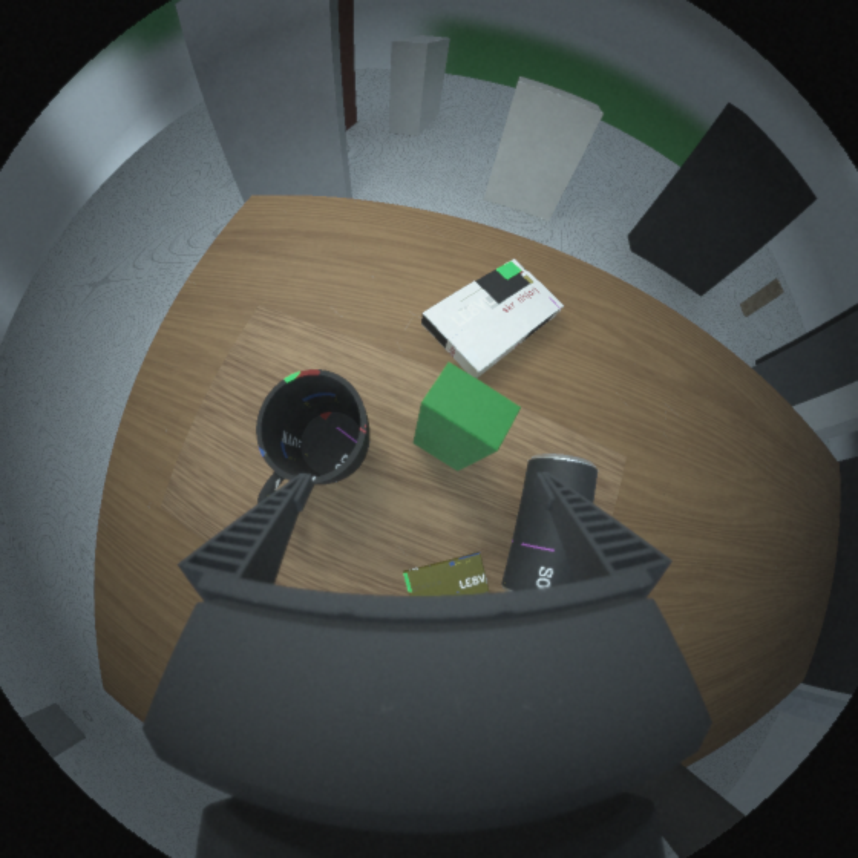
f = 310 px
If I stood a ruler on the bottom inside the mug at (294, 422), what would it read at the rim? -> Approximately 3.0 inches
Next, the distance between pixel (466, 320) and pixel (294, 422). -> Approximately 7.6 inches
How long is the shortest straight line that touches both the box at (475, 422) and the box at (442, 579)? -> Approximately 3.1 inches
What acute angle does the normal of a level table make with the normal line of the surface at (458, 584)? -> Approximately 0 degrees
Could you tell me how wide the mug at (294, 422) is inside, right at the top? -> Approximately 2.9 inches
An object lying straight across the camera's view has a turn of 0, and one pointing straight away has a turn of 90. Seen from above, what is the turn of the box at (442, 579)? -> Approximately 13 degrees
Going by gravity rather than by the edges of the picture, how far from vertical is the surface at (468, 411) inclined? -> Approximately 90 degrees
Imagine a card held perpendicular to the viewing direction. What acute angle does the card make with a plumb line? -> Approximately 76 degrees
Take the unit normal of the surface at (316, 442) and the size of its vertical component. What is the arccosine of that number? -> Approximately 0 degrees
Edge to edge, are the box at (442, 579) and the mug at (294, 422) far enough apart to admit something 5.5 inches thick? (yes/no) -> No
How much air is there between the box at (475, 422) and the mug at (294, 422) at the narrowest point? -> Approximately 1.3 inches
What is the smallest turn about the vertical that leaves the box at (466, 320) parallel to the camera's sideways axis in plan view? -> Approximately 40 degrees
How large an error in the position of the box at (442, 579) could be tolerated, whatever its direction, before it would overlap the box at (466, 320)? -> Approximately 6.6 inches
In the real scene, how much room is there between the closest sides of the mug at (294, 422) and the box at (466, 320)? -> Approximately 4.3 inches
